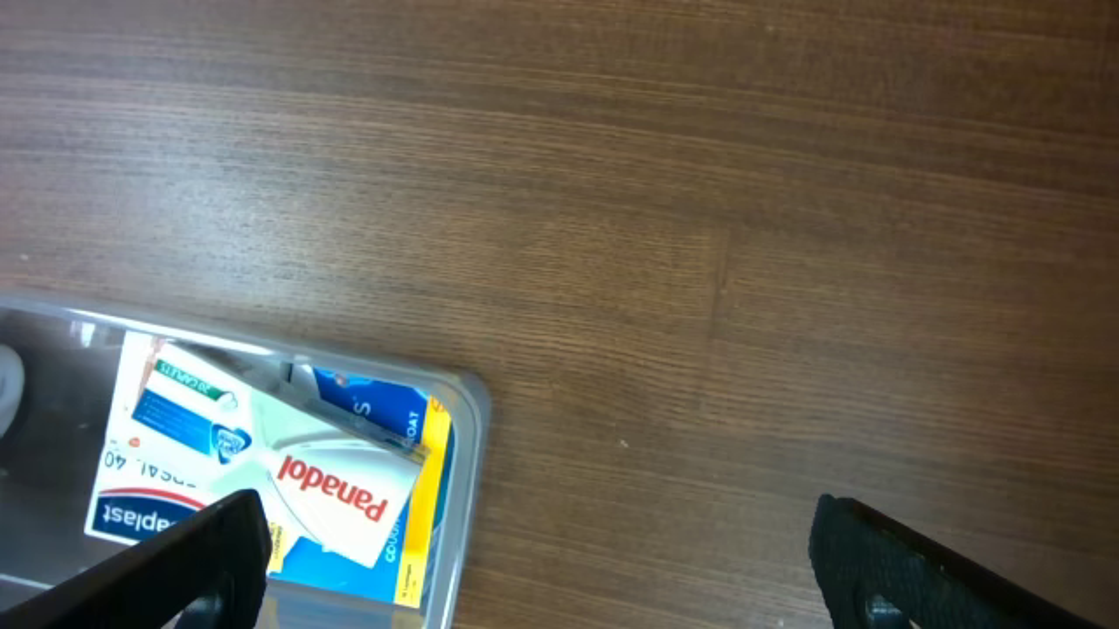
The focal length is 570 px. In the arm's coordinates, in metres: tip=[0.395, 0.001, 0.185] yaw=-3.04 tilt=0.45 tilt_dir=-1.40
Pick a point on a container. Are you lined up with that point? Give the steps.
Container: pixel (63, 334)
Going straight down, the gripper lands at: (569, 387)
Error right in the image: about -0.283 m
Error up in the image: about 0.026 m
Image right, in the arm's axes = (cos(yaw), sin(yaw)) = (cos(-3.04), sin(-3.04)) = (-0.995, -0.101)
Image up, in the arm's axes = (-sin(yaw), cos(yaw)) = (0.101, -0.995)
Move = error right * image right + error up * image up = -0.283 * (-0.995, -0.101) + 0.026 * (0.101, -0.995) = (0.284, 0.003) m
Target = tip + move = (0.395, 0.001) + (0.284, 0.003) = (0.679, 0.004) m
Distance to move = sqrt(0.284^2 + 0.003^2) = 0.284 m
Lined up (within 0.02 m)? 0.284 >= 0.02, so no
